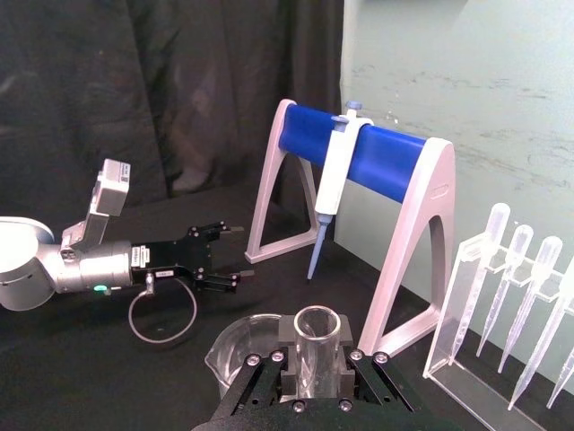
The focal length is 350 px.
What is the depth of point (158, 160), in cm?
81.1
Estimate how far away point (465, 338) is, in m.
0.47
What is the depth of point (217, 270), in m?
0.61
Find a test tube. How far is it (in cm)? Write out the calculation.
Position in the image: (317, 323)
Edge pixels: (296, 352), (338, 351)
Apparent span = √((338 − 296)² + (352 − 351)²) = 42 px
True span ≈ 1.7 cm
Depth = focal length × true span ÷ apparent span = 350 × 1.7 ÷ 42 = 14.2 cm
